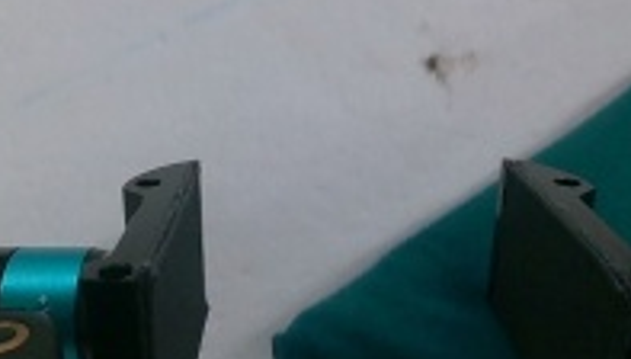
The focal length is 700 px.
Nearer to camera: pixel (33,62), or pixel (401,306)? pixel (401,306)
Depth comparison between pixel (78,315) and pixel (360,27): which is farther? pixel (360,27)
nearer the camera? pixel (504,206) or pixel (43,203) pixel (504,206)
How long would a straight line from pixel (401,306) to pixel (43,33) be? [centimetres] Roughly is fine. 10
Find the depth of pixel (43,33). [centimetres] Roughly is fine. 15
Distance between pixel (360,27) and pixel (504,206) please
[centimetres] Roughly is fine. 7
